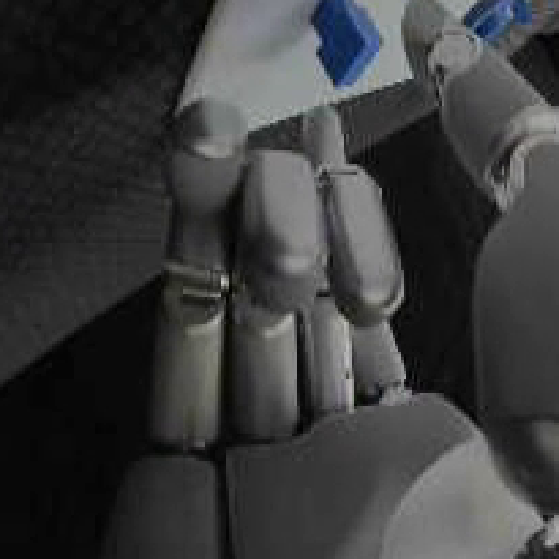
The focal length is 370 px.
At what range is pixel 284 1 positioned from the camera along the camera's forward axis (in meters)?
0.11

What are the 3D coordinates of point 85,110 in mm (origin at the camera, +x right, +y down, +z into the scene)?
(-64, -38, 109)

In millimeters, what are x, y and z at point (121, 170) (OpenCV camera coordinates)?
(-68, -33, 149)

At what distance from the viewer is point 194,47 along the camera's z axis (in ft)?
0.38

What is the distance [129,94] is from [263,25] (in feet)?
0.16

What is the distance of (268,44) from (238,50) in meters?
0.01

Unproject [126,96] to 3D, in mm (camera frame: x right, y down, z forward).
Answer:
(-54, -45, 115)

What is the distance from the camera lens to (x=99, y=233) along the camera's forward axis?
0.18 metres

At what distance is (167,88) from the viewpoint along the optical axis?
12.5 centimetres

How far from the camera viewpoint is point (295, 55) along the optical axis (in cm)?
14.7

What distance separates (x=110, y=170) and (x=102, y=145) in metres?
0.02

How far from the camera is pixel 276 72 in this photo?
0.490ft

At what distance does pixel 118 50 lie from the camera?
0.10 meters

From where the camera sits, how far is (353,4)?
0.381 feet

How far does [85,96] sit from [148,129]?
3.6 cm

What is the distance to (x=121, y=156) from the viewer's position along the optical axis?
142 mm
